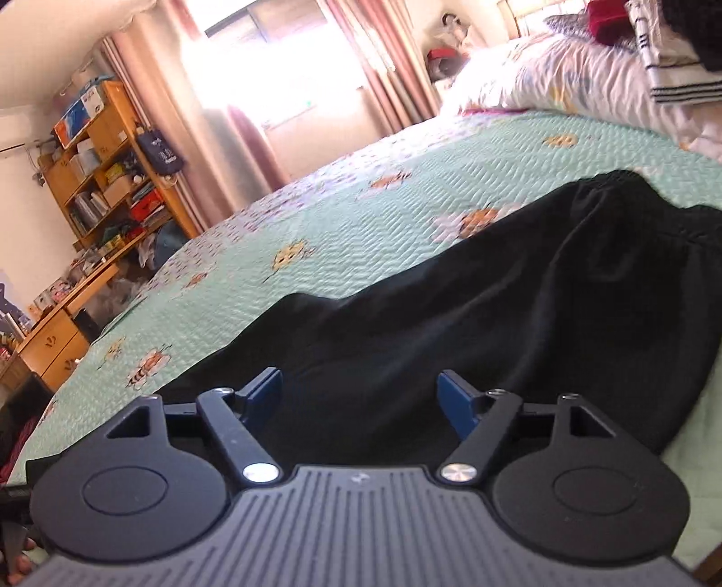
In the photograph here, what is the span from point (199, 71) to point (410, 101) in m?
1.539

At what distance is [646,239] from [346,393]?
0.248m

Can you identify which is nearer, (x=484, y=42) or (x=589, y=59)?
(x=589, y=59)

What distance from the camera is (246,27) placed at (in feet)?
7.423

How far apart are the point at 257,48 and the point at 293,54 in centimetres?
45.7

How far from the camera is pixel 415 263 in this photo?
1.203 ft

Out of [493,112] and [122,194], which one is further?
[122,194]

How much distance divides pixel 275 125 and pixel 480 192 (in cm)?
220.9

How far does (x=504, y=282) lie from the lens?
24.7 centimetres

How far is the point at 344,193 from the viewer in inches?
31.56

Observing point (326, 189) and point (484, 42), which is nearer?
point (326, 189)

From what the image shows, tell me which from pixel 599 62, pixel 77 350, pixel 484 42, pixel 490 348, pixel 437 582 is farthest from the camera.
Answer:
pixel 484 42

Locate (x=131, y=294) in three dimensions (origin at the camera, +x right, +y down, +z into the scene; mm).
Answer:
(-1633, -16, 2010)

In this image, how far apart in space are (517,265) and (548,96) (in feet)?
2.244

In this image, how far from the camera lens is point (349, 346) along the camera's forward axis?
0.274 m

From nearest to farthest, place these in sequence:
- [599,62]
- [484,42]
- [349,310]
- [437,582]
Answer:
1. [437,582]
2. [349,310]
3. [599,62]
4. [484,42]

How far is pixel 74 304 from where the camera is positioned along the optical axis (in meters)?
1.334

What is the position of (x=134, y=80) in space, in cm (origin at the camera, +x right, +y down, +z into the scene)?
(-169.7, -161.8, 170.9)

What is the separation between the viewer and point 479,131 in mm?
802

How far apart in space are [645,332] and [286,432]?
25.0 centimetres

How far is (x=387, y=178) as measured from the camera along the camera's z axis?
75.2 cm

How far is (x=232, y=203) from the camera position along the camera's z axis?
2201 millimetres

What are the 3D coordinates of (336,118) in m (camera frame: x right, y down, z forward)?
(-0.178, -1.289, 2.200)
